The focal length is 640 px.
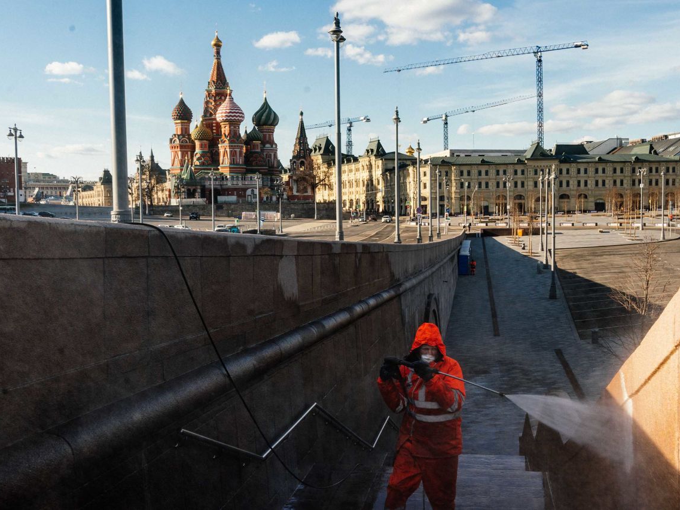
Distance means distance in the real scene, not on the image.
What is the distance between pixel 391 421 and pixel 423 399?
20.8ft

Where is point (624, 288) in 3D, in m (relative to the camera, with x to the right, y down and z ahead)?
(17.13, 2.02, 38.85)

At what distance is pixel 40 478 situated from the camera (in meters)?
2.97

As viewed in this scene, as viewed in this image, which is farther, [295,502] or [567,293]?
[567,293]

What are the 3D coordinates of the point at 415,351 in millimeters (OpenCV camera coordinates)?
(732, 935, 6174)

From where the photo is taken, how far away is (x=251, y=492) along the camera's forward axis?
5365 mm

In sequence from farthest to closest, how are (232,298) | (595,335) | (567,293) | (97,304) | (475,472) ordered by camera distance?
(567,293) → (595,335) → (475,472) → (232,298) → (97,304)

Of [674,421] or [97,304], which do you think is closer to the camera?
[97,304]

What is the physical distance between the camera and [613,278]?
42.7 m

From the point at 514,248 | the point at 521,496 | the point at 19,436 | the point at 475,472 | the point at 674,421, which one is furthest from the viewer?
the point at 514,248

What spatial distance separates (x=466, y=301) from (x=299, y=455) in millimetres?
36533

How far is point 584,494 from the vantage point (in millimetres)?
6770

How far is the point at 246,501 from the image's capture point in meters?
5.26

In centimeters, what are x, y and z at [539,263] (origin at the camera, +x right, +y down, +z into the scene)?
(1524, 64, 4924)

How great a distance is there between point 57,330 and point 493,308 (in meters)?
38.0

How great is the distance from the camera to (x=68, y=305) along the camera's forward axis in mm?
3494

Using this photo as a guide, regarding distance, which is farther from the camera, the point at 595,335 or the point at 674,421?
the point at 595,335

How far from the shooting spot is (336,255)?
8892 mm

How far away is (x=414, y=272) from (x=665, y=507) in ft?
44.8

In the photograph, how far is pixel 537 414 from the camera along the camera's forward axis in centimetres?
827

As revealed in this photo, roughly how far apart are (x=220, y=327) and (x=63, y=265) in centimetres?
200

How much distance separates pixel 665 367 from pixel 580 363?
23412 millimetres

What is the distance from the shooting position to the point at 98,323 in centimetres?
376
